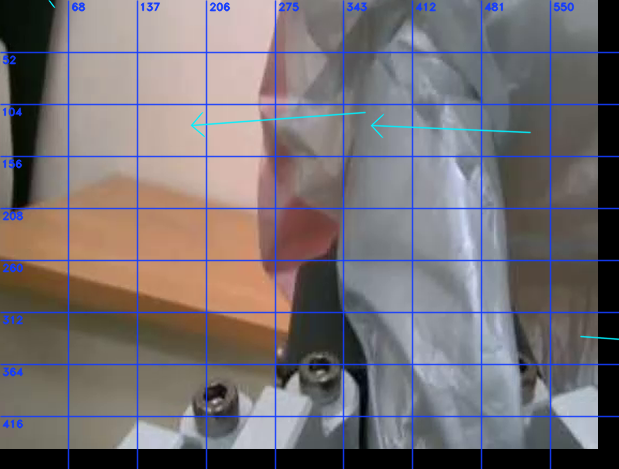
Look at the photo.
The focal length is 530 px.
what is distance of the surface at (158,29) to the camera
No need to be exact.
25 in.
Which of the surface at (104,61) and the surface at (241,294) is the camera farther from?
The surface at (104,61).
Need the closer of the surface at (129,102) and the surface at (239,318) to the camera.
The surface at (239,318).
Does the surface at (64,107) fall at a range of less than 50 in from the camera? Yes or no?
Yes.
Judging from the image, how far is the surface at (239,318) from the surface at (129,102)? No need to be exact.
16 in.
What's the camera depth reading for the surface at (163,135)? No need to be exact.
26 in.
